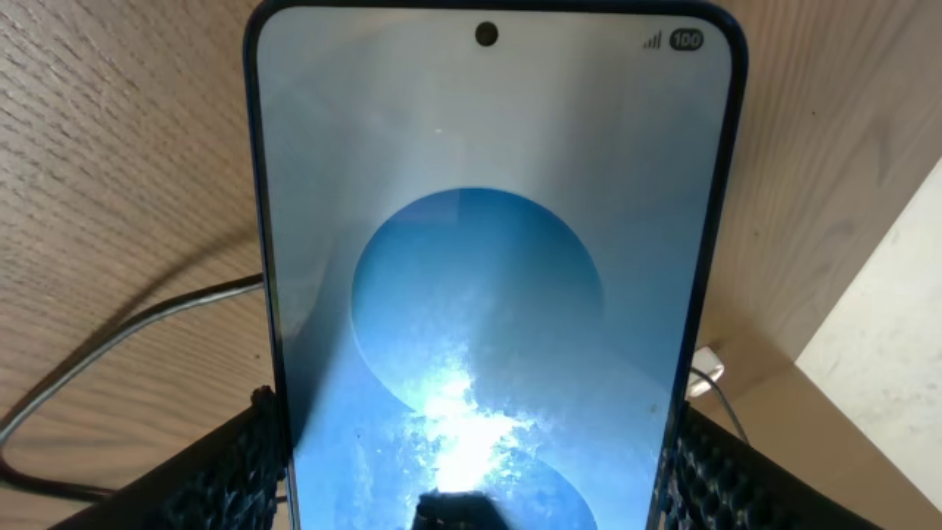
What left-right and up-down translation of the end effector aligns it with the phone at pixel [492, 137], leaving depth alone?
Right by 4 millimetres and up by 58 millimetres

